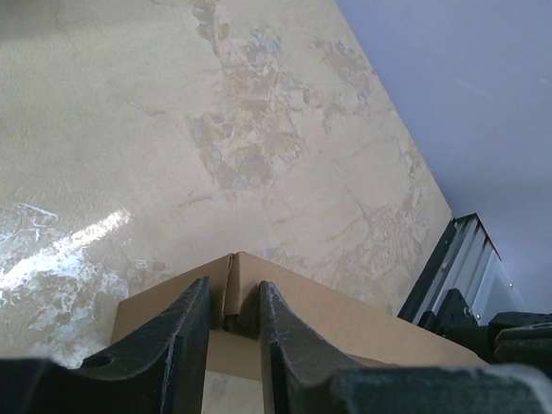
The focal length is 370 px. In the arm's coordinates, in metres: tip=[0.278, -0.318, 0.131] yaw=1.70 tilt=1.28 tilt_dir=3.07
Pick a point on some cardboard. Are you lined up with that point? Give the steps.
Cardboard: at (377, 339)
Spot straight below the gripper: (234, 289)
Error right in the image ≈ 0.080 m
Error up in the image ≈ -0.015 m
Image right, in the arm's axes = (cos(yaw), sin(yaw)) = (cos(1.70), sin(1.70)) = (-0.129, 0.992)
Image up, in the arm's axes = (-sin(yaw), cos(yaw)) = (-0.992, -0.129)
Move = error right * image right + error up * image up = 0.080 * (-0.129, 0.992) + (-0.015) * (-0.992, -0.129) = (0.005, 0.081) m
Goal = tip + move = (0.278, -0.318) + (0.005, 0.081) = (0.283, -0.237) m
Length of the move = sqrt(0.005^2 + 0.081^2) = 0.081 m
Lined up (within 0.02 m)? 0.081 >= 0.02, so no
